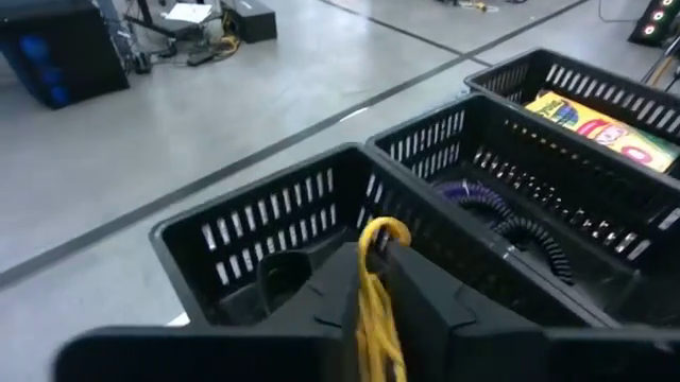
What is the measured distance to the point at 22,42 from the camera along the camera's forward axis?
171.0cm

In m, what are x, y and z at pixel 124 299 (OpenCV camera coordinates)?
(-0.749, 0.361, 1.172)

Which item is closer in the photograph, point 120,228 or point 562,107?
point 562,107

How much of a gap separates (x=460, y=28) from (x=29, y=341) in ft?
11.447

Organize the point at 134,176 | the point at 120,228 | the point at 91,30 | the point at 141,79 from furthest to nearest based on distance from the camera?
the point at 141,79, the point at 91,30, the point at 134,176, the point at 120,228

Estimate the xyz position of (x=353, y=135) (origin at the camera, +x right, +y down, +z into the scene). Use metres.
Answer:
(0.056, -0.322, 1.858)

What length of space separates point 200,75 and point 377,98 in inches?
47.57

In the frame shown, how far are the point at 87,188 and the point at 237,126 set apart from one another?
758mm

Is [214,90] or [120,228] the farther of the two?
[214,90]

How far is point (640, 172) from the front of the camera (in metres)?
0.204

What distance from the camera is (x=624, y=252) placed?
222mm

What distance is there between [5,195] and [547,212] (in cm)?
204.7

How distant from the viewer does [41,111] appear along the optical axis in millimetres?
1950

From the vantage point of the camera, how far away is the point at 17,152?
1.691m

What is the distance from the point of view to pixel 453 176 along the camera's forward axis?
0.270 meters

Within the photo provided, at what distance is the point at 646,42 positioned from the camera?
299.6 cm

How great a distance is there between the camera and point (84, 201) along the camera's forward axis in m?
1.483

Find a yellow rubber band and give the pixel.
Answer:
[374, 278]
